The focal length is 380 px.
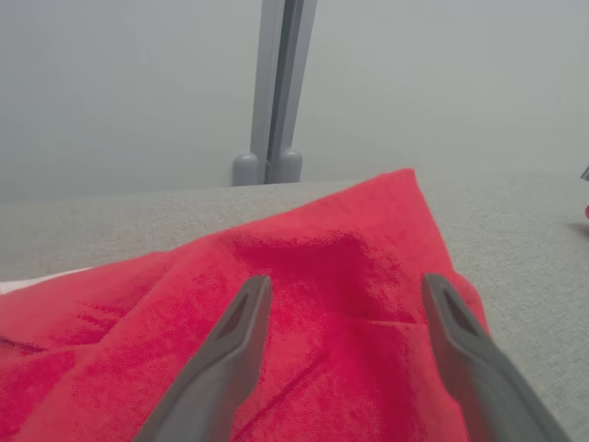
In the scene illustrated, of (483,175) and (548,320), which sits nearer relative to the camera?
(548,320)

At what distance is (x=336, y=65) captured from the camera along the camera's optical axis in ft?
1.870

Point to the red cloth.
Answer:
(338, 396)

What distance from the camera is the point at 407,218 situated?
12.8 cm

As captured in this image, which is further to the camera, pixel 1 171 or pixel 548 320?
pixel 1 171

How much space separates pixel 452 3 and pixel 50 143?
1.863ft

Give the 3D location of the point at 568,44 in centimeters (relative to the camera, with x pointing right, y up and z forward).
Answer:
(52.2, 34.3, 68.2)

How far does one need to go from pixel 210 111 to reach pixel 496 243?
0.401 m

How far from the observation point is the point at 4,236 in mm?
235

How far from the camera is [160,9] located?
448 millimetres

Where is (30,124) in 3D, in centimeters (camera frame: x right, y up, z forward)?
(-28.6, 10.4, 46.7)

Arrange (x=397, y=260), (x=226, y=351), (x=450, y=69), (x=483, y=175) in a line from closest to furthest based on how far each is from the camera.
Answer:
(x=226, y=351) < (x=397, y=260) < (x=483, y=175) < (x=450, y=69)

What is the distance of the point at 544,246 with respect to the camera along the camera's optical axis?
11.56 inches

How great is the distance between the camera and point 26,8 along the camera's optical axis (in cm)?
40.7

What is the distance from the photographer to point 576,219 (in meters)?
0.351

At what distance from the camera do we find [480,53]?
63.4 centimetres

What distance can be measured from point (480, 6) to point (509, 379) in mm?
678

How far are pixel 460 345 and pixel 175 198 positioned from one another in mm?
256
